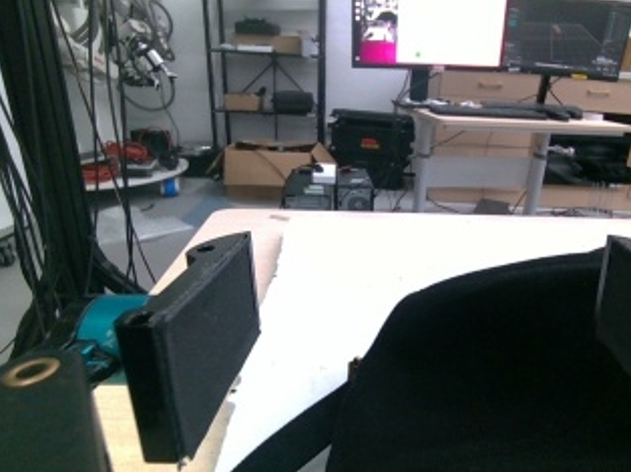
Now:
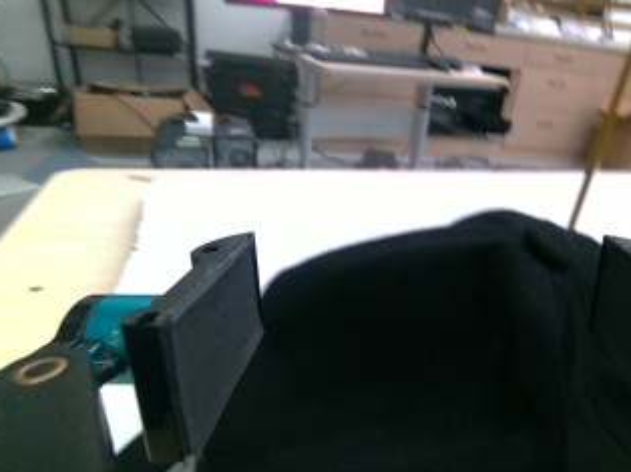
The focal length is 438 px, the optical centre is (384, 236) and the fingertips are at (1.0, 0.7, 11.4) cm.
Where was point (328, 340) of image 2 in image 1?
[454, 359]
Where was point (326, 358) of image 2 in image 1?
[452, 376]
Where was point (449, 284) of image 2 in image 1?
[577, 310]
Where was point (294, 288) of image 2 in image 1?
[420, 308]
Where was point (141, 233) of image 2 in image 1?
[280, 263]
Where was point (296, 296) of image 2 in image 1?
[422, 316]
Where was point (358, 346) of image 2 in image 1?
[484, 366]
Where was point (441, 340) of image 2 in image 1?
[569, 366]
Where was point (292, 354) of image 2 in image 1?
[419, 370]
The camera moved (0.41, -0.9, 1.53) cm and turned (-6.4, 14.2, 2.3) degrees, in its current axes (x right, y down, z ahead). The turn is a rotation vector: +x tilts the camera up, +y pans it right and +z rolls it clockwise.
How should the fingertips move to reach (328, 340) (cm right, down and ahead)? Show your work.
Match in image 1: (454, 359)
Lens distortion: small
Corrected for the turn = (454, 359) rotated by (6.4, -14.2, -2.3) degrees = (348, 306)
Shift in y = 306 − 340 = -34 px
Pixels from centre = 306 − 236 = 70 px
Depth = (focal length × move down − pixels from centre × move ahead) ÷ shift = (438 × (-0.9) − 70 × 1.53) ÷ (-34) = (-394.2 − 107.1) ÷ (-34) = -501.3 ÷ (-34) = 14.7 cm
Right of the camera = (x − centre x) × depth ÷ focal length = (328 − 384) × 14.7 ÷ 438 = -1.9 cm
Down from the camera = (y − centre y) × depth ÷ focal length = (340 − 236) × 14.7 ÷ 438 = 3.5 cm
From the fingertips = (right, down, depth) − fingertips = (-1.9, 3.5, 14.7) − (1.0, 0.7, 11.4) = (-2.9, 2.8, 3.3) cm
Between the fingers? no
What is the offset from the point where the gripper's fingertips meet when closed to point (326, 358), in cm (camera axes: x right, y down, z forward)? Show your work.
Match in image 1: (452, 376)
Lens distortion: small
Corrected for the turn = (452, 376) rotated by (6.4, -14.2, -2.3) degrees = (347, 322)
Shift in y = 322 − 358 = -36 px
Pixels from centre = 322 − 236 = 86 px
Depth = (focal length × move down − pixels from centre × move ahead) ÷ shift = (438 × (-0.9) − 86 × 1.53) ÷ (-36) = (-394.2 − 131.58) ÷ (-36) = -525.78 ÷ (-36) = 14.6 cm
Right of the camera = (x − centre x) × depth ÷ focal length = (326 − 384) × 14.6 ÷ 438 = -1.9 cm
Down from the camera = (y − centre y) × depth ÷ focal length = (358 − 236) × 14.6 ÷ 438 = 4.1 cm
From the fingertips = (right, down, depth) − fingertips = (-1.9, 4.1, 14.6) − (1.0, 0.7, 11.4) = (-2.9, 3.4, 3.2) cm
Between the fingers? no
